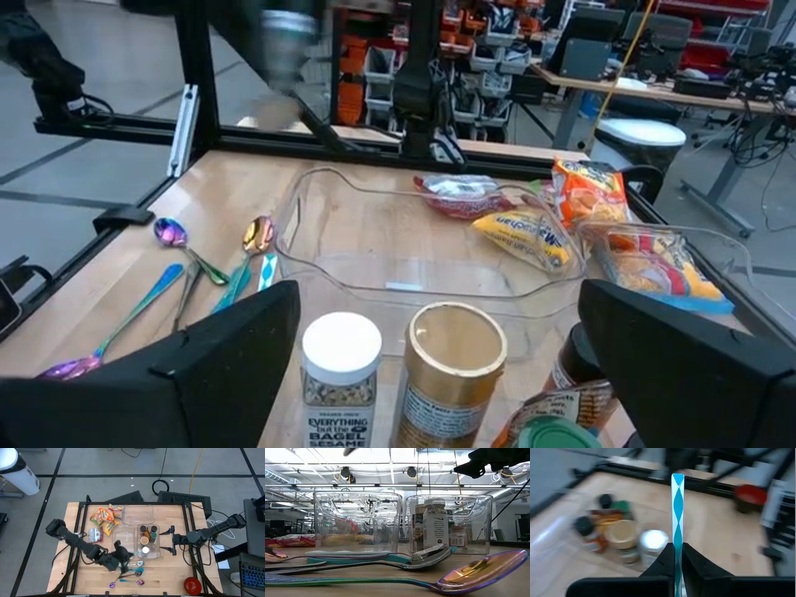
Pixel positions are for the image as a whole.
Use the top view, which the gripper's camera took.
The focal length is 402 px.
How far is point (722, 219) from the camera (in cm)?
256.6
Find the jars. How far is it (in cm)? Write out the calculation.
Location: (428, 366)
Edge pixels: (403, 372), (497, 384)
Size in pixels = √((497 − 403)² + (384 − 372)²) = 95 px
Real size ≈ 5.1 cm
Distance = focal length × real size ÷ size in pixels = 402 × 5.1 ÷ 95 = 21.6 cm
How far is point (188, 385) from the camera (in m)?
0.061
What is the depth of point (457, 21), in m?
2.053
